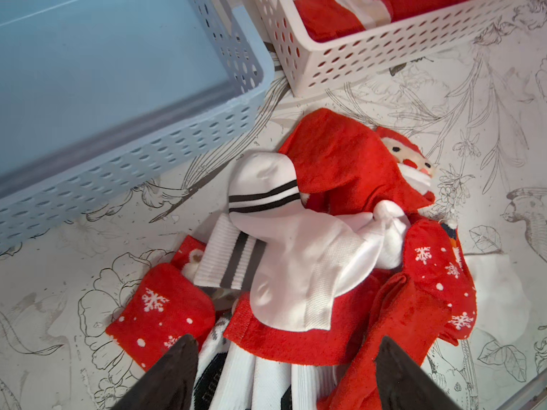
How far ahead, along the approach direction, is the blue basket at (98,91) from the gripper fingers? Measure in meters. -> Something like 0.203m.
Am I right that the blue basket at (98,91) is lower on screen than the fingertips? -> No.
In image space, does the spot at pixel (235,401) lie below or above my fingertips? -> The spot at pixel (235,401) appears below the fingertips in the picture.
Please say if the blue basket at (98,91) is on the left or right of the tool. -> Confirmed: left.
